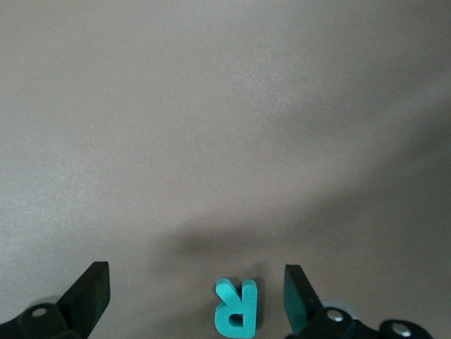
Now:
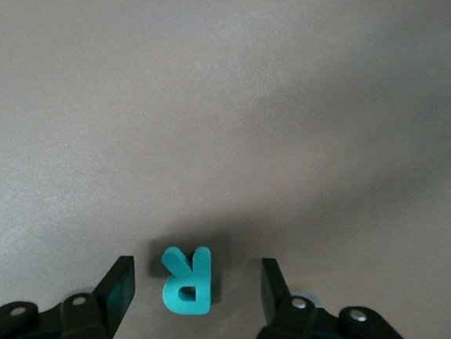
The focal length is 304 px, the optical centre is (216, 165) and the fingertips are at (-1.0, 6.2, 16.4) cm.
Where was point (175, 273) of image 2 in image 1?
[227, 302]
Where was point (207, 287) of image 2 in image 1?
[253, 314]
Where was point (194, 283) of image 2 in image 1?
[242, 311]
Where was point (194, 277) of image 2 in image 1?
[243, 306]
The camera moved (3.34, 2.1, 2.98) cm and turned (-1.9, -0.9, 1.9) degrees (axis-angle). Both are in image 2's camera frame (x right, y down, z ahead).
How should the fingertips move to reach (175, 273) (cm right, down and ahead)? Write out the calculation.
In image 1: (227, 302)
Lens distortion: small
Corrected for the turn = (227, 302) rotated by (1.9, 0.9, -1.9) degrees = (236, 290)
Shift in x = 236 - 175 = 61 px
Pixels from centre = 236 - 216 = 20 px
Depth = (focal length * move right - pixels from centre * move ahead) / shift = (304 * 3.34 - 20 * 2.98) / 61 = (1015.36 - 59.6) / 61 = 955.76 / 61 = 15.7 cm
Right of the camera = (x - centre x) * depth / focal length = (175 - 216) * 15.7 / 304 = -2.1 cm
Down from the camera = (y - centre y) * depth / focal length = (273 - 165) * 15.7 / 304 = 5.6 cm
Offset = (right, down, depth) - fingertips = (-2.1, 5.6, 15.7) - (-1.0, 6.2, 16.4) = (-1.1, -0.6, -0.7) cm
Would the fingertips close on that exact spot? yes
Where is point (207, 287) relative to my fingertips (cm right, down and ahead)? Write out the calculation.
In image 1: (253, 314)
Lens distortion: small
Corrected for the turn = (253, 314) rotated by (1.9, 0.9, -1.9) degrees = (262, 301)
Shift in x = 262 - 207 = 55 px
Pixels from centre = 262 - 216 = 46 px
Depth = (focal length * move right - pixels from centre * move ahead) / shift = (304 * 3.34 - 46 * 2.98) / 55 = (1015.36 - 137.08) / 55 = 878.28 / 55 = 16.0 cm
Right of the camera = (x - centre x) * depth / focal length = (207 - 216) * 16.0 / 304 = -0.5 cm
Down from the camera = (y - centre y) * depth / focal length = (287 - 165) * 16.0 / 304 = 6.4 cm
Offset = (right, down, depth) - fingertips = (-0.5, 6.4, 16.0) - (-1.0, 6.2, 16.4) = (0.5, 0.2, -0.4) cm
Would the fingertips close on that exact spot? yes
